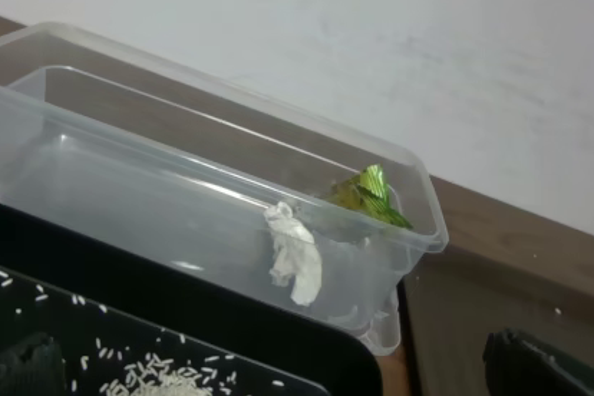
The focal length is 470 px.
Identify whether the white scrap at pixel <299, 261> is left or right of the gripper in the image.
right
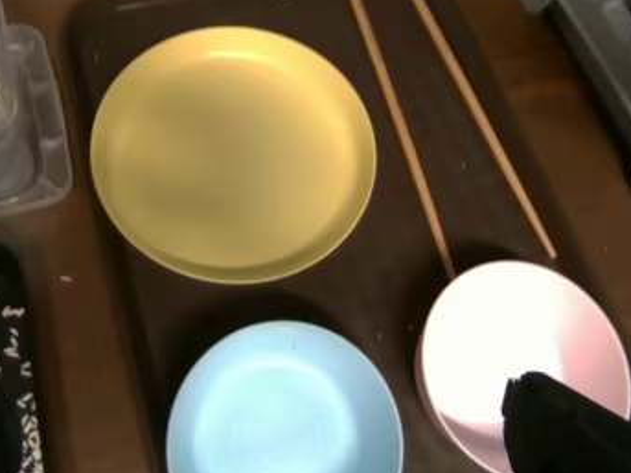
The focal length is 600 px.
Identify whether the light-blue bowl at pixel <284, 426> is left or right of the gripper in the image.
right
